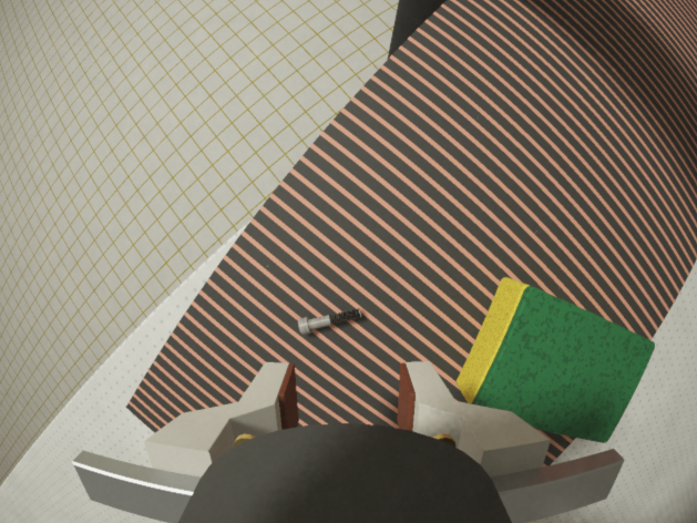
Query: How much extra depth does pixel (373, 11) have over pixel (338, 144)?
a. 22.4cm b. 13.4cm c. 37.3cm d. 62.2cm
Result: d.
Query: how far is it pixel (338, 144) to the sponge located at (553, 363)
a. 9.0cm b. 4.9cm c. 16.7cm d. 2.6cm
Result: c.
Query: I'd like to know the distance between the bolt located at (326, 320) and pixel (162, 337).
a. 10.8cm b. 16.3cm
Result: a.
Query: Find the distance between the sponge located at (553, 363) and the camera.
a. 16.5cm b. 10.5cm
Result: a.
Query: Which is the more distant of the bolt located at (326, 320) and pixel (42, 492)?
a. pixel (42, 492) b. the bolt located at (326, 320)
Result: a.
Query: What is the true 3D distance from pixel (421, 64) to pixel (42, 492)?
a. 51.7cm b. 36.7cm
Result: a.
